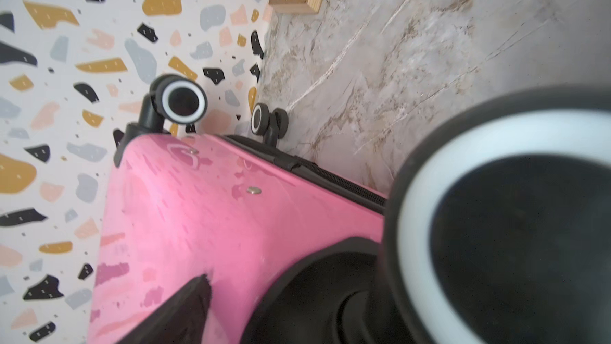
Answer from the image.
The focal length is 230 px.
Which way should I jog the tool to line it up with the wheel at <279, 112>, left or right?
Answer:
left
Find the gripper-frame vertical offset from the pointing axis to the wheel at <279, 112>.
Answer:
0.034 m down
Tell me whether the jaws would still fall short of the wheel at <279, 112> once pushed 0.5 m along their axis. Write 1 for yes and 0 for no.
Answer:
0
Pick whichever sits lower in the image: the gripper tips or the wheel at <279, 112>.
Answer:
the gripper tips
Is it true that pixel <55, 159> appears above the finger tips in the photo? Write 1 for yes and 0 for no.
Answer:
1
